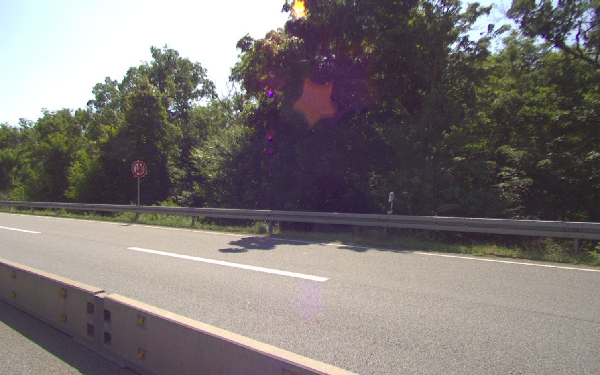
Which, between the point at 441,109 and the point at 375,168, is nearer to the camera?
the point at 441,109

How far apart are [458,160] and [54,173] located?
33.2 metres

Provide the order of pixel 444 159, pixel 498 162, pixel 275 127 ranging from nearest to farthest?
1. pixel 444 159
2. pixel 275 127
3. pixel 498 162

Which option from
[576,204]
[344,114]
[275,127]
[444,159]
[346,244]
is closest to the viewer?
[346,244]

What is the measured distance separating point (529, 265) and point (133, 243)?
31.4 feet

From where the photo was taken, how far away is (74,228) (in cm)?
1563

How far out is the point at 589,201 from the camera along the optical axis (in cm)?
2040

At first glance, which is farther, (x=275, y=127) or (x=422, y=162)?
(x=275, y=127)

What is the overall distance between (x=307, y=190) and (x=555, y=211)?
39.3ft

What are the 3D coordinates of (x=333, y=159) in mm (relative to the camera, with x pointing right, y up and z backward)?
(1296, 1083, -16087)

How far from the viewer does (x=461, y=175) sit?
46.1 feet

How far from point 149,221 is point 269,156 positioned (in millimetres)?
7298

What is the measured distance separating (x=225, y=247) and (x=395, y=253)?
13.4 ft

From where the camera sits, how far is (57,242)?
11.3 meters

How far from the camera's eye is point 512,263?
26.4 feet

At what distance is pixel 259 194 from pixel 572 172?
1514cm

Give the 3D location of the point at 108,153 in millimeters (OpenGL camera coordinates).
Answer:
(-14138, 2451, -28373)

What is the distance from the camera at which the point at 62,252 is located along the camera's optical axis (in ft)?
30.7

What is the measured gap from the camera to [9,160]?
38.4m

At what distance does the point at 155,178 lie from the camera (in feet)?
95.6

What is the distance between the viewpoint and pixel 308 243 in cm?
1100

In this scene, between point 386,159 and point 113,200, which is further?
point 113,200

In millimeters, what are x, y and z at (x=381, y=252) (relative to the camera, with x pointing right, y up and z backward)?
(1856, -1448, -9396)
